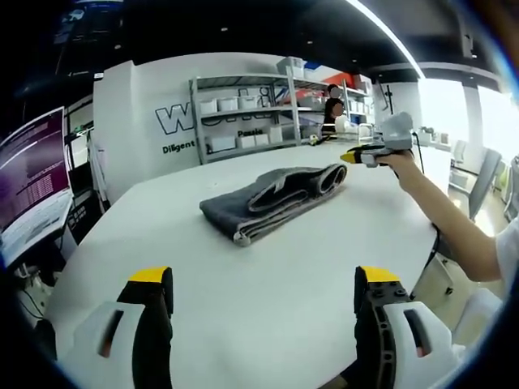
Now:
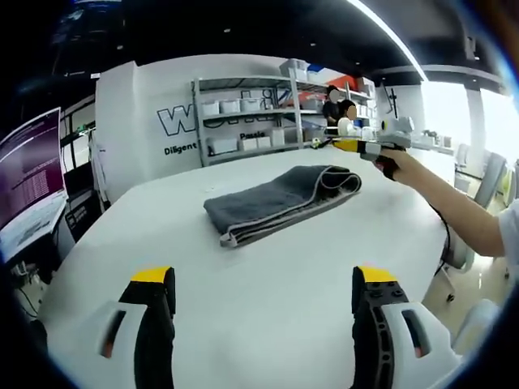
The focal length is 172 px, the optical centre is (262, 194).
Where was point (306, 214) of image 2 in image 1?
[303, 208]
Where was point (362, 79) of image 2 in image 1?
[359, 76]
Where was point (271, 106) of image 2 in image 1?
[268, 104]
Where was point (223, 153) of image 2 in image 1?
[221, 151]
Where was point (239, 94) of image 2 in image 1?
[237, 92]
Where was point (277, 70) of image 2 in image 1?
[274, 68]
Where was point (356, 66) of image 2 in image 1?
[353, 63]
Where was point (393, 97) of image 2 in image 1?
[389, 94]
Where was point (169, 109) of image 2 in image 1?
[166, 108]
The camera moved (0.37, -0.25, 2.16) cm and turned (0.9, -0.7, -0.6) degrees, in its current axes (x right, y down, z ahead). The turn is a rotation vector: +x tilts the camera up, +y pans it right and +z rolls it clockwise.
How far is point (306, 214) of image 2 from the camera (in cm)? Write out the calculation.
In image 1: (303, 208)
Lens distortion: small
With the camera's turn undone = (303, 208) rotated by (-0.9, 0.7, 0.6) degrees = (305, 211)
Shift in y = 211 - 214 = -3 px, too small to triangulate
Depth ~ 31.7 cm
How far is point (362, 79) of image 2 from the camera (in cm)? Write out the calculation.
In image 1: (359, 76)
Lens distortion: too large to triangulate
Depth ~ 356.7 cm
